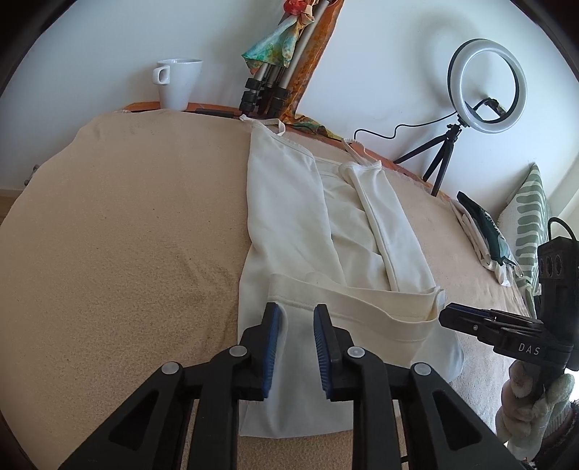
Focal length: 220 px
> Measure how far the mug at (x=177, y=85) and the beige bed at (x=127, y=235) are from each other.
Roughly 29.3 centimeters
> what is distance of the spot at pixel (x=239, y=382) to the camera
Roughly 6.6 centimeters
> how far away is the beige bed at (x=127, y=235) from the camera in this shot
Roughly 13.4 centimeters
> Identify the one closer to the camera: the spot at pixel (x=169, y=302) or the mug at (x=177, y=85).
The spot at pixel (x=169, y=302)
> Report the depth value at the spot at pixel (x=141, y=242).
Roughly 13.6 centimeters
